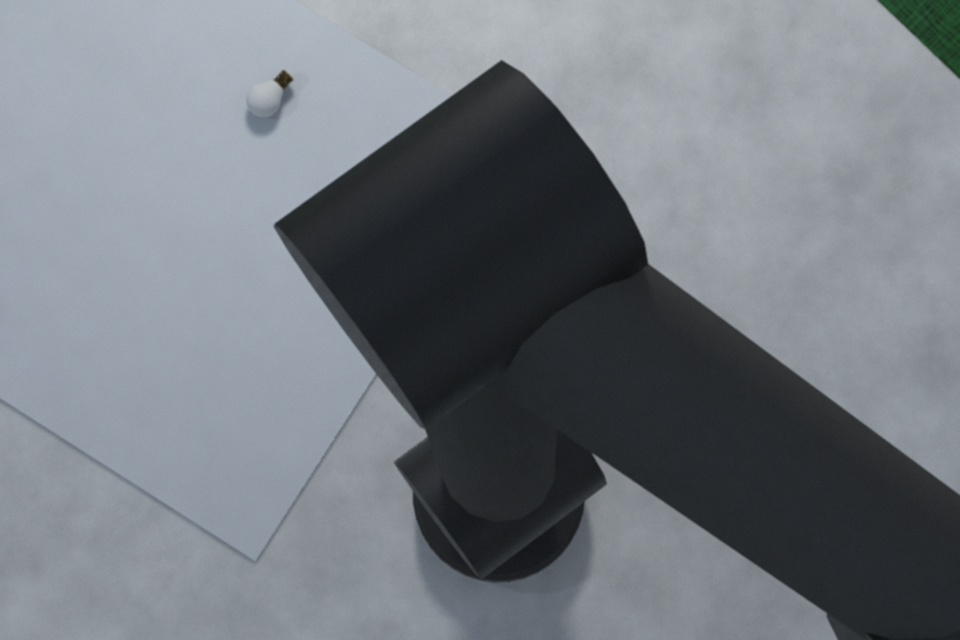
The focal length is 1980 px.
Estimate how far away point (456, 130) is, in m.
0.685
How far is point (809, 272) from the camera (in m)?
1.448
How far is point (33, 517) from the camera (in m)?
1.417
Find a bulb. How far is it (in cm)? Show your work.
Location: (268, 95)
Edge pixels: (251, 111), (288, 74)
Span in the image = sqrt((288 - 251)**2 + (111 - 74)**2) = 52 px
Real span ~ 4.0 cm
Distance = focal length * real span / span in the image = 1980 * 4.0 / 52 = 152.3 cm
